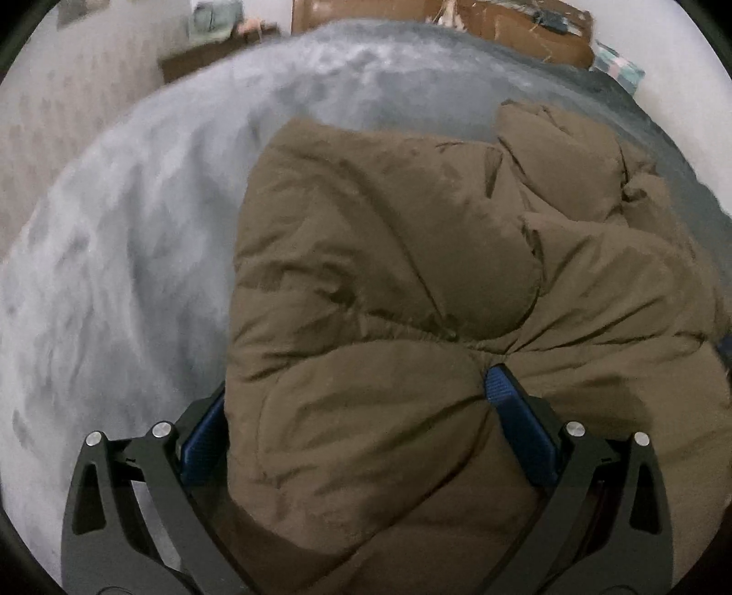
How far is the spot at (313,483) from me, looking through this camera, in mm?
60 mm.
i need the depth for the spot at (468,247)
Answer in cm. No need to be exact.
12 cm.
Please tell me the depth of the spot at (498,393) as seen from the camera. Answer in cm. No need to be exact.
9 cm.
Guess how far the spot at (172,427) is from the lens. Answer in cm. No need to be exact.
6 cm.
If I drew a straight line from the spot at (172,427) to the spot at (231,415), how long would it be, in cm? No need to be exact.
2 cm.
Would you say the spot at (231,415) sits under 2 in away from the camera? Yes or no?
No.
